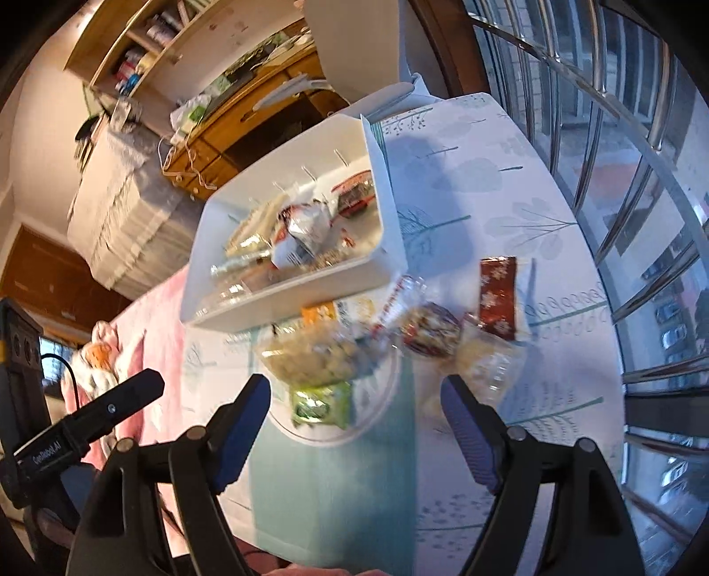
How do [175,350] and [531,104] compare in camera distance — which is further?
[175,350]

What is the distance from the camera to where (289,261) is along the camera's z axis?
30.4 cm

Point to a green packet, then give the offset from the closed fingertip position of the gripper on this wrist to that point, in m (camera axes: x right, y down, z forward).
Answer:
(319, 400), offset (-0.038, 0.061, 0.135)

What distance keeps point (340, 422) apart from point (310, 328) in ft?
0.33

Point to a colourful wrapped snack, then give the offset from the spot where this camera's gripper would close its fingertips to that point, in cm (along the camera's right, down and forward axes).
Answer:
[429,329], offset (6.0, -1.6, 8.9)

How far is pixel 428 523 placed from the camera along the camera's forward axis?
18.7cm

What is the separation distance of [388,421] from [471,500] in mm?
113

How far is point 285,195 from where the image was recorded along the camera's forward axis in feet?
1.24

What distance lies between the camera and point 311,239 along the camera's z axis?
29.5 cm

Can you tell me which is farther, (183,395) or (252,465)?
(183,395)

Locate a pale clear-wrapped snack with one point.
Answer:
(310, 359)

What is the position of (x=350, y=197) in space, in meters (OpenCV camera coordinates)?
(-0.005, -0.134, 0.322)

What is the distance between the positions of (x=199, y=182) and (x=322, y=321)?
1325 mm

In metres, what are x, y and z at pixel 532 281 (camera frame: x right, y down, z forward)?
(0.166, -0.022, 0.215)

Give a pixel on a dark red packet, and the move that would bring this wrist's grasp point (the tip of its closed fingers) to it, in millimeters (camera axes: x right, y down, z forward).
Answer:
(497, 296), offset (123, -44, 85)

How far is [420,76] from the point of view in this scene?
46.0cm

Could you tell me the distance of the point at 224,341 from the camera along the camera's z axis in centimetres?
39.4

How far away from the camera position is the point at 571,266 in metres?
0.20

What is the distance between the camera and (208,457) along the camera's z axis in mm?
64

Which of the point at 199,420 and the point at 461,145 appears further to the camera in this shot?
the point at 199,420

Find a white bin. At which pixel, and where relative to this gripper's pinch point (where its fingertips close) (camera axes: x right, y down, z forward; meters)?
(283, 300), offset (-0.073, -0.041, 0.140)

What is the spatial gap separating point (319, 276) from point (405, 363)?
0.376ft
